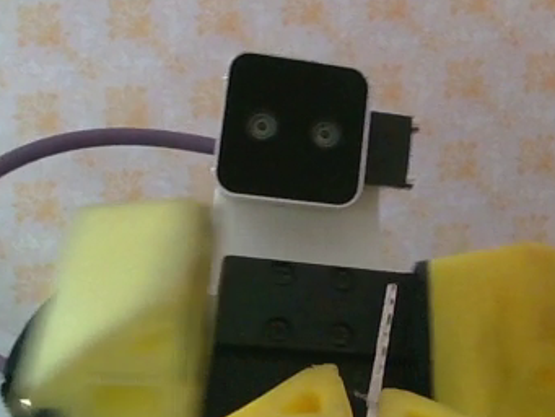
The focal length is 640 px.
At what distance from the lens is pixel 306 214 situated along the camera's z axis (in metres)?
0.178

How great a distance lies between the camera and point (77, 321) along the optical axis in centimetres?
9.6

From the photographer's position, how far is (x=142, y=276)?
0.093 meters

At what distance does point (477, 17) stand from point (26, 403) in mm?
686

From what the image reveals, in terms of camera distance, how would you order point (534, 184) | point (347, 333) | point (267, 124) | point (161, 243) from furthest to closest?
point (534, 184), point (267, 124), point (347, 333), point (161, 243)

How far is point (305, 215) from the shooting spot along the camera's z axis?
7.01 inches

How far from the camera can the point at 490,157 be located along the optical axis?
2.318 feet

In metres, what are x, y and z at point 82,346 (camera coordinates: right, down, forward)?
(-0.026, 0.019, 0.094)

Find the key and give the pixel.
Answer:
[381, 352]

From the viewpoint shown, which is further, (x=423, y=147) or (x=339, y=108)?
(x=423, y=147)

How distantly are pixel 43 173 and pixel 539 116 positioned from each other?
22.06 inches

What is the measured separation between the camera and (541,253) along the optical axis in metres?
0.096

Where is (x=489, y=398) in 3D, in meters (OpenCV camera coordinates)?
(0.035, 0.031, 0.102)

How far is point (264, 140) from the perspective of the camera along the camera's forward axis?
0.179 m

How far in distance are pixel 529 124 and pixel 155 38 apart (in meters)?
0.431

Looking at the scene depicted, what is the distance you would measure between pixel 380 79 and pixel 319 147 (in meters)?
0.547

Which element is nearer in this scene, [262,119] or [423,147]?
[262,119]

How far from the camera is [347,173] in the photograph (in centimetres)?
18.0
